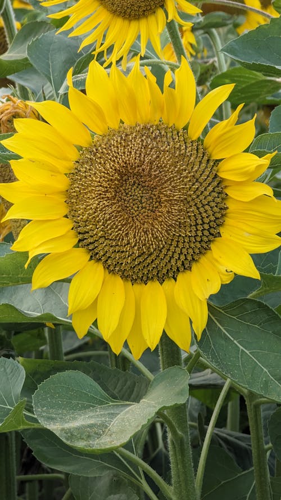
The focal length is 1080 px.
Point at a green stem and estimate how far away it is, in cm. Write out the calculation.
Pixel: (209, 437)
Opposite edges: (199, 496), (228, 378)
Apparent size = sqrt((228 - 199)**2 + (496 - 378)**2) = 122 px
Physical size ~ 12.9 cm
Depth = focal length * physical size / apparent size = 1080 * 12.9 / 122 = 114.2 cm
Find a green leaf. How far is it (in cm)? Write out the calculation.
Pixel: (102, 409)
Opposite edges: (36, 416), (186, 398)
Apparent size = sqrt((186 - 36)**2 + (416 - 398)**2) = 151 px
Physical size ~ 13.2 cm
Depth = focal length * physical size / apparent size = 1080 * 13.2 / 151 = 94.4 cm
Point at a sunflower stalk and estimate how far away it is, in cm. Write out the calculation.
Pixel: (258, 449)
Opposite edges: (250, 392), (264, 499)
Apparent size = sqrt((264 - 250)**2 + (499 - 392)**2) = 108 px
Physical size ~ 11.5 cm
Depth = focal length * physical size / apparent size = 1080 * 11.5 / 108 = 115.0 cm
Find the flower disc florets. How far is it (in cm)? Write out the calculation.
Pixel: (145, 201)
Opposite edges: (107, 134), (186, 269)
Apparent size = sqrt((186 - 107)**2 + (269 - 134)**2) = 156 px
Physical size ~ 14.9 cm
Depth = focal length * physical size / apparent size = 1080 * 14.9 / 156 = 103.2 cm
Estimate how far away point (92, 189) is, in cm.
104.4
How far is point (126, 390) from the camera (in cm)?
114.6
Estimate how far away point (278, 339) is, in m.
0.99
